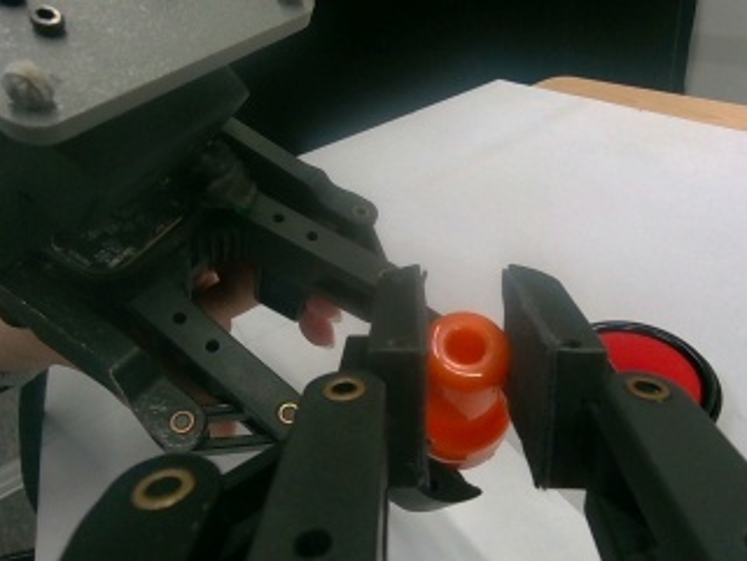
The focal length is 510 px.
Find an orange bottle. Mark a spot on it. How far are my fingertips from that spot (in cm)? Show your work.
Where the fingertips would meet: pixel (459, 309), depth ≈ 11.2 cm
Orange bottle: pixel (470, 344), depth ≈ 9.5 cm
Forward = object depth - fingertip depth = 9.5 - 11.2 = -1.7 cm
Right of the fingertips ≈ 0.1 cm
Down from the fingertips ≈ 0.6 cm
Total distance = √(forward² + right² + down²) = √((-1.7)² + 0.1² + 0.6²) = 1.8 cm
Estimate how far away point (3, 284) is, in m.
0.106
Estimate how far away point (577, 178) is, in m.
0.371
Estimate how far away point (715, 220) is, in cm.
30.1
